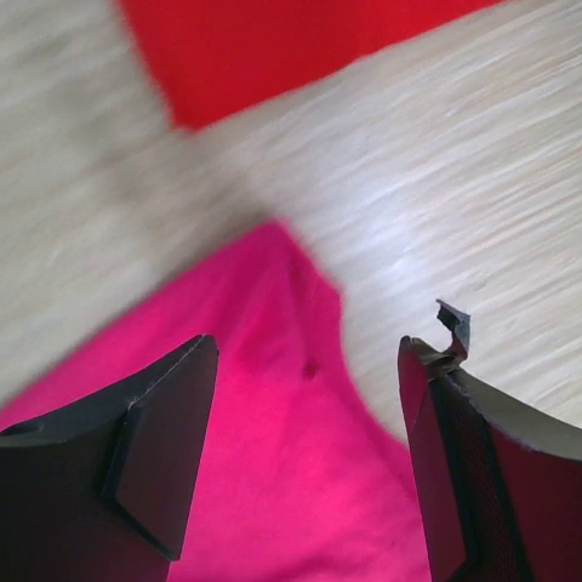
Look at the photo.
Q1. Quick sanity check: is the cloth @ <304, 497> closer than 30 cm to the end effector tips? Answer yes or no.
A1. Yes.

